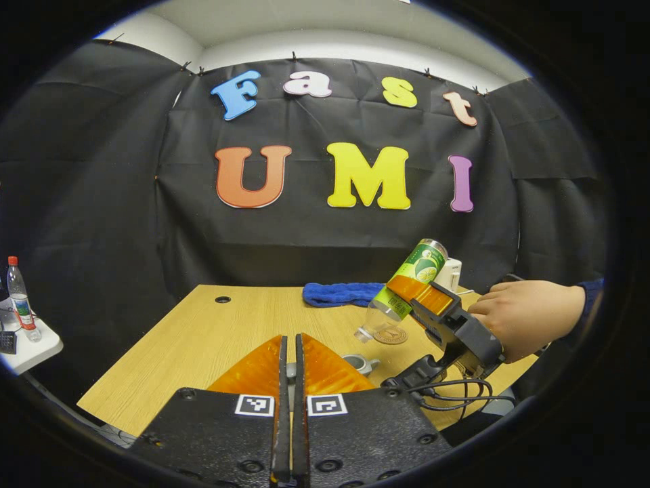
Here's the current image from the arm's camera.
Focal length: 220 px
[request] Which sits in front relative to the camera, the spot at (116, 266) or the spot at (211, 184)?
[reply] the spot at (116, 266)
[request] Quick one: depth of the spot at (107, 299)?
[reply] 436 millimetres
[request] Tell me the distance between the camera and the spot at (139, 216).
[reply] 597 millimetres
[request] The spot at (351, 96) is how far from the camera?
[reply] 782 millimetres
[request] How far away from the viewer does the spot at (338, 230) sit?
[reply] 808 millimetres
